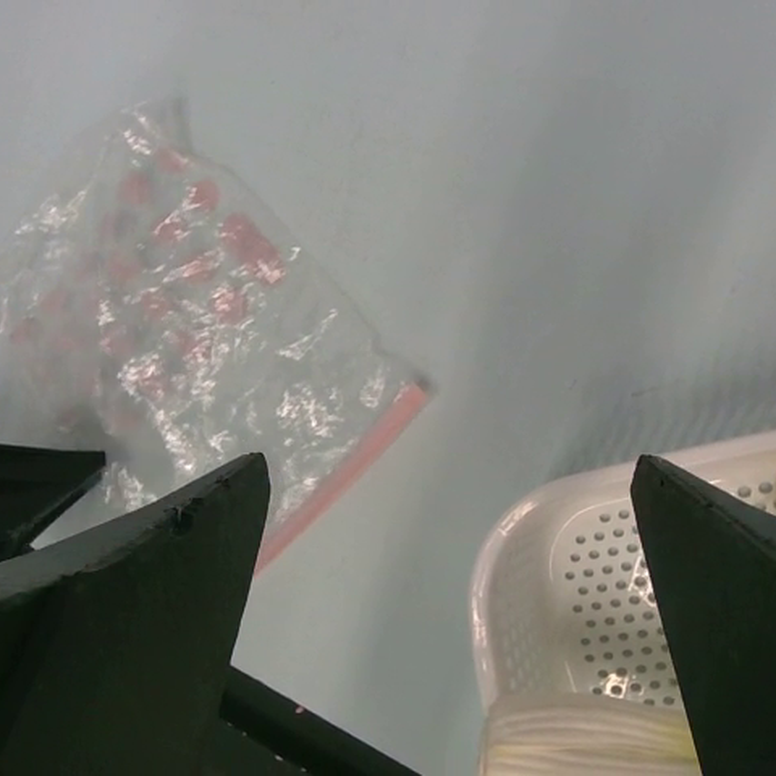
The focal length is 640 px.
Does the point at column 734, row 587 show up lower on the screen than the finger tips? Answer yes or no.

Yes.

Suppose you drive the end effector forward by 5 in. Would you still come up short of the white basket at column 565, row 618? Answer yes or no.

no

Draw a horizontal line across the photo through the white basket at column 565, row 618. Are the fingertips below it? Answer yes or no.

No.

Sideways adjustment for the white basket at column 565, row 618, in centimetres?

Something like 7.5 cm right.

